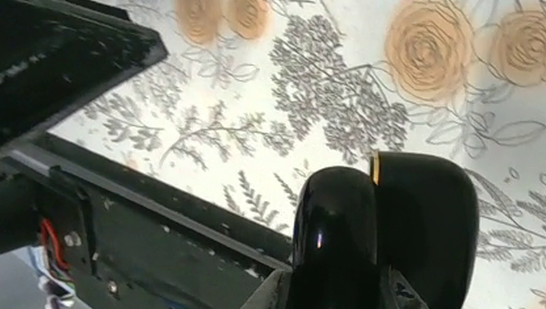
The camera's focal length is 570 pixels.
Measured from the camera, the farther of the spot at (252,147) and the spot at (360,253) is the spot at (252,147).
A straight line from the spot at (99,280) to the spot at (50,74) would be 0.303 m long.
In this photo, of the spot at (519,100) and the spot at (99,305), the one closer to the camera is the spot at (519,100).
The range from the camera to the spot at (99,280) is 0.491 m.
Relative to the camera, the spot at (50,74) sits at a depth of 0.229 m.
A straight line from the spot at (519,100) to the spot at (250,234) would be 0.184 m long.
